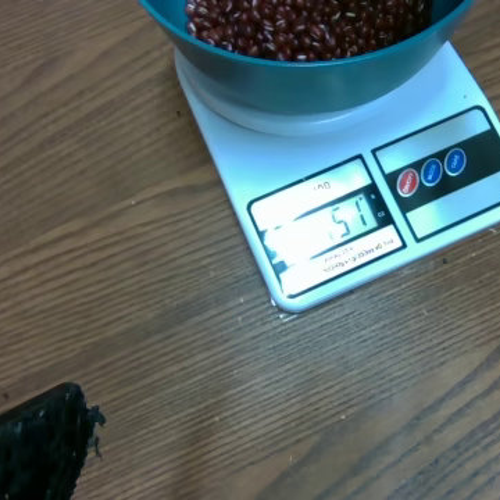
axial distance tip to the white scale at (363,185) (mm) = 159
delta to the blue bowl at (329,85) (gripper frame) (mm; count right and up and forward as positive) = +8, +52, +121
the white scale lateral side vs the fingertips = right
